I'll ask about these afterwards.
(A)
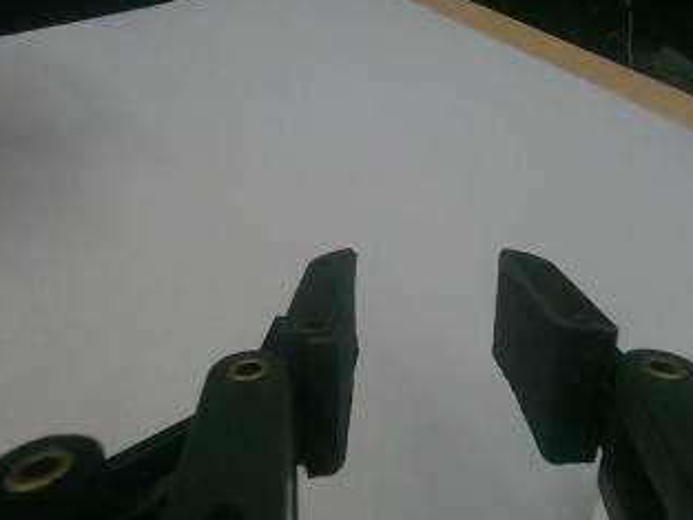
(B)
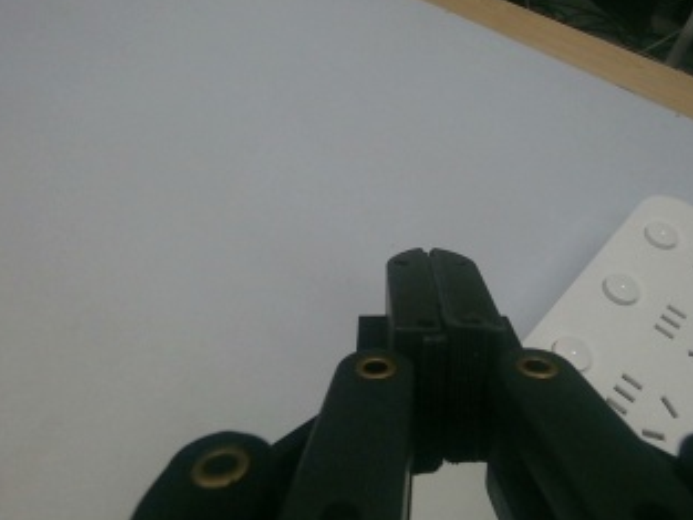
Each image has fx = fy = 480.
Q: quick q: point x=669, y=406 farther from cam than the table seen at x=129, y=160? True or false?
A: false
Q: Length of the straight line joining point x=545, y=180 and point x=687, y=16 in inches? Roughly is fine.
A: 62 in
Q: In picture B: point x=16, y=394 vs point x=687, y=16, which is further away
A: point x=687, y=16
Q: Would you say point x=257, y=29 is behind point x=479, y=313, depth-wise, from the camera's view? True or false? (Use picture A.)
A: true
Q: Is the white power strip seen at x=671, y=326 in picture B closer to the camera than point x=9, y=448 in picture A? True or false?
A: true
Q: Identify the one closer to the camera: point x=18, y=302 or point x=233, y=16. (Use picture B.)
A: point x=18, y=302
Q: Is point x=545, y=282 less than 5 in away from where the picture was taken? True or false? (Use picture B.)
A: false
